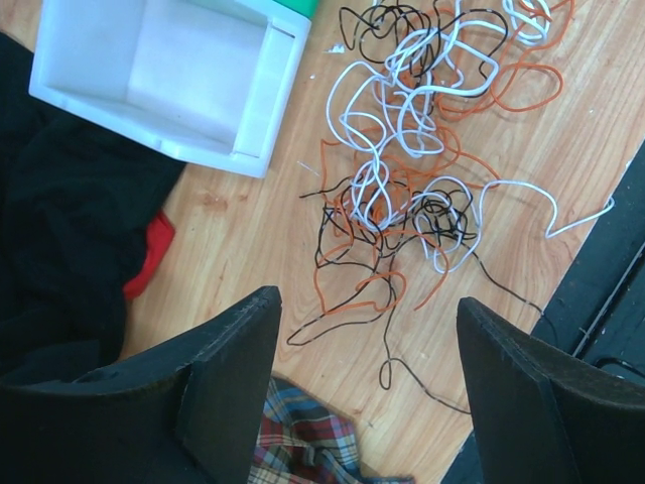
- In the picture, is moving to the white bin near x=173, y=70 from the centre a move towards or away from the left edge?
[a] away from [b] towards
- b
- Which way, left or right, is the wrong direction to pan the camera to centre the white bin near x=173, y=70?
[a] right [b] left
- a
